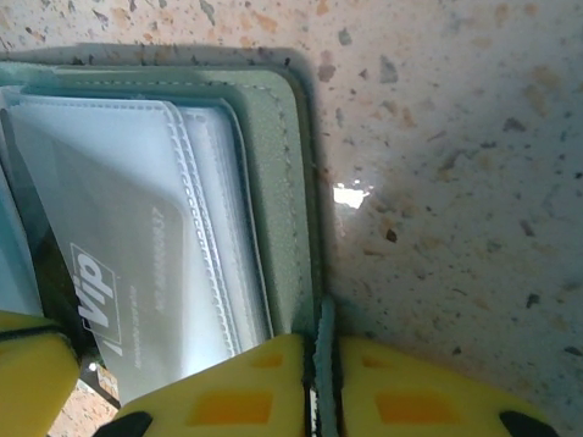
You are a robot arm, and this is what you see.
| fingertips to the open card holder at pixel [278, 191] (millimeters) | 37 |
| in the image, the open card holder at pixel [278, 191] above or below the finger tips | above |
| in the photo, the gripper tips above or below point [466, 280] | below |
